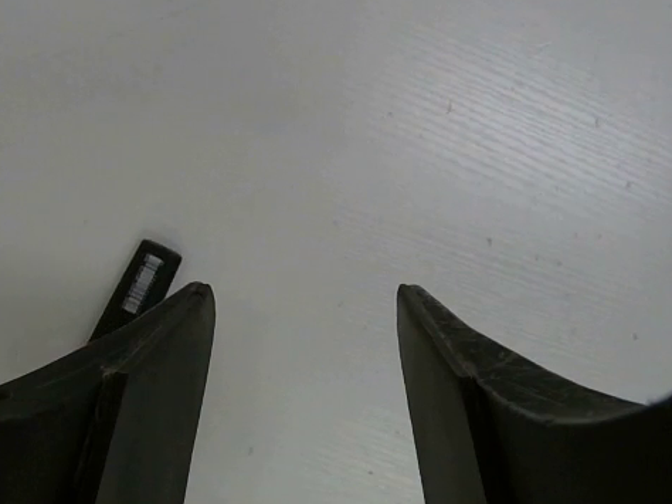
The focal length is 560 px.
Q: At what distance from the camera does point (469, 464) appear? Round it.
A: Depth: 8 centimeters.
Q: Can you tell me which is farther away, point (665, 229) or point (655, 499)?
A: Point (665, 229) sits farther back.
Q: At what distance from the camera does point (372, 503) appear? Round it.
A: Around 33 centimeters.
Q: depth of point (562, 110)
Round it.
A: Maybe 33 centimeters.
Q: Q: distance between point (108, 192) and point (53, 354)? Round it.
A: That's roughly 10 centimeters.
